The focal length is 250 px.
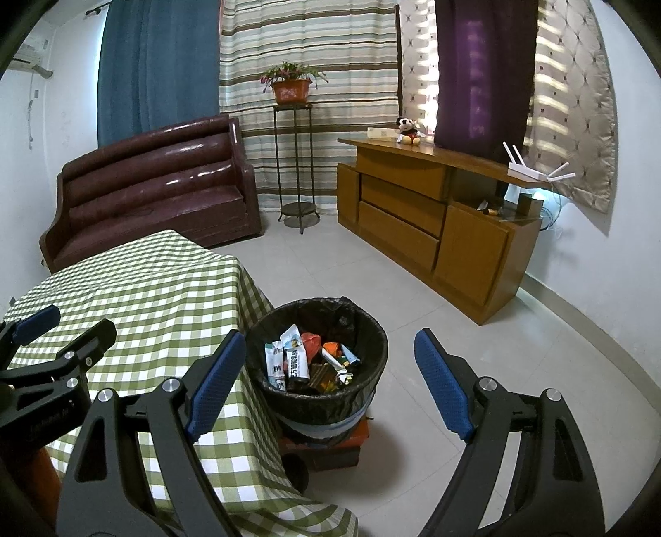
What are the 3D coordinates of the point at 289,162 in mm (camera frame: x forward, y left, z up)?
(1970, 343, 869)

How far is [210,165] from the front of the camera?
74.31 inches

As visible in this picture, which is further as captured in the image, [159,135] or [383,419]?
[159,135]

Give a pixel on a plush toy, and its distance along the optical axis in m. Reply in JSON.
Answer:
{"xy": [406, 130], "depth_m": 1.401}

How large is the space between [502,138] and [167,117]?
99.20 inches

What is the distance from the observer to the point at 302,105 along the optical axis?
1524 mm

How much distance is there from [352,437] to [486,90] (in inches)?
64.71

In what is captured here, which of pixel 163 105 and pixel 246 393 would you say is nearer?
pixel 246 393

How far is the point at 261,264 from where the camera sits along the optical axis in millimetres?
1537

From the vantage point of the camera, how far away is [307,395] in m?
0.359

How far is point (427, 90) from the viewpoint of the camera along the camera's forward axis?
1.391 meters

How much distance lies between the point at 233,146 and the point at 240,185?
46.7cm

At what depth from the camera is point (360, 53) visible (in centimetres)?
149.3

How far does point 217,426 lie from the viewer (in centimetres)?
18.2

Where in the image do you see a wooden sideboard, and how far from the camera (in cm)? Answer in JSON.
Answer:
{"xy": [430, 222], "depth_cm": 114.1}

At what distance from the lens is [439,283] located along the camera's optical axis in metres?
1.210

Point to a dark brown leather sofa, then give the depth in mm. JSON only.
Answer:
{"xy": [153, 185], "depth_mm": 1635}

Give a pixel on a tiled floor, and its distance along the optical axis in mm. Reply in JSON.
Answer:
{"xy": [412, 322], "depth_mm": 1080}

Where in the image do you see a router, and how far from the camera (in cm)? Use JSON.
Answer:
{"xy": [532, 173], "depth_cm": 79.6}

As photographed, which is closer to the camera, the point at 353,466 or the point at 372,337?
the point at 372,337

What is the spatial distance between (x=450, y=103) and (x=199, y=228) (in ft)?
6.064

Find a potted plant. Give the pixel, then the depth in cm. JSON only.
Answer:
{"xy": [291, 86], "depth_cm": 138.3}

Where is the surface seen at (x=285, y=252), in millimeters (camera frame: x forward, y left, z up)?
(1654, 296, 95)
